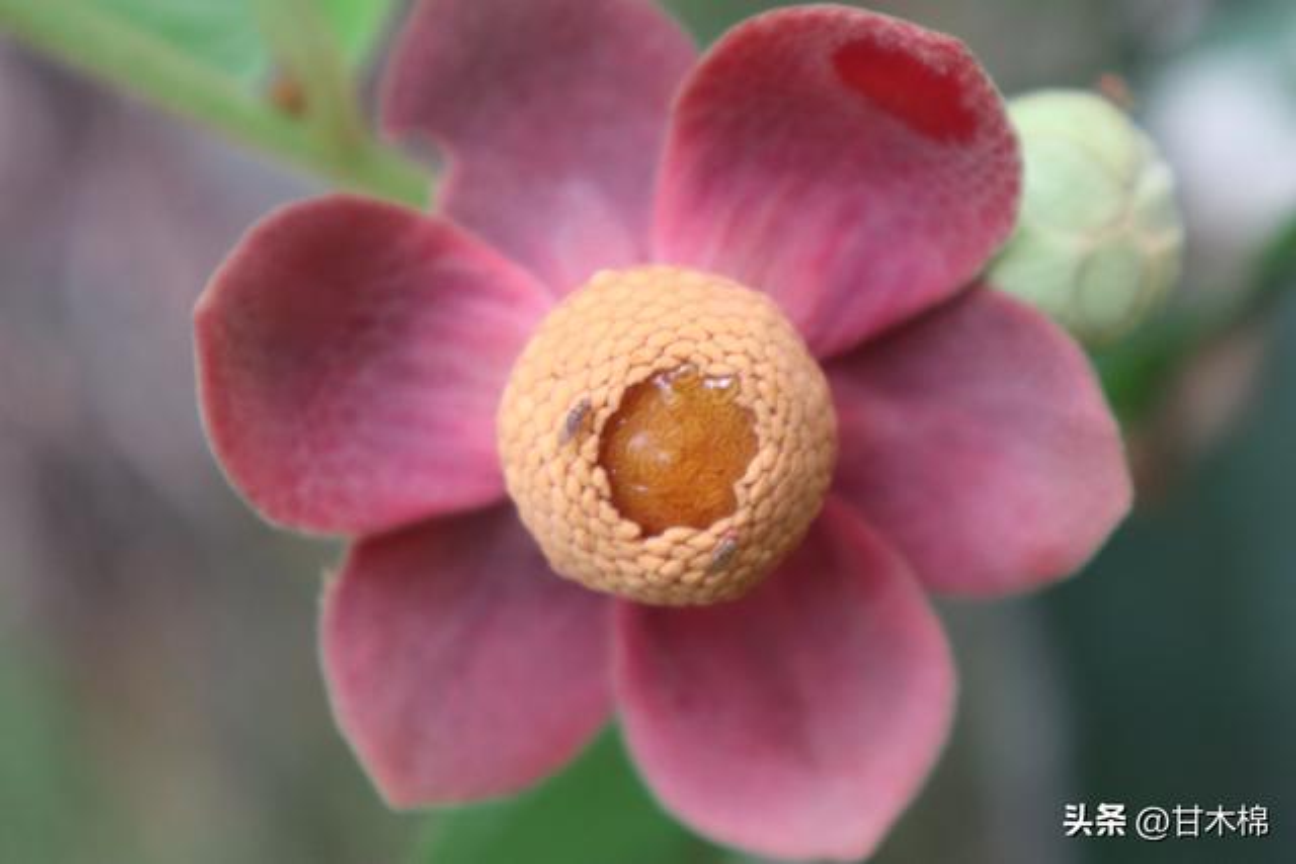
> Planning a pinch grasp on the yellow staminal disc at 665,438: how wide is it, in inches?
Something like 0.5 in.
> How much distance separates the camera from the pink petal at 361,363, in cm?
Around 10.7 cm.
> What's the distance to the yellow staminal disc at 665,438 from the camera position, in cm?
Roughly 9.8 cm from the viewpoint.
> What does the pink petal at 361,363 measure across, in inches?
Maybe 0.5 in.
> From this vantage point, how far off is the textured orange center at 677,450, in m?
0.098 m.
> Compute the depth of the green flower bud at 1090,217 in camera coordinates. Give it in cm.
Its depth is about 10.7 cm.
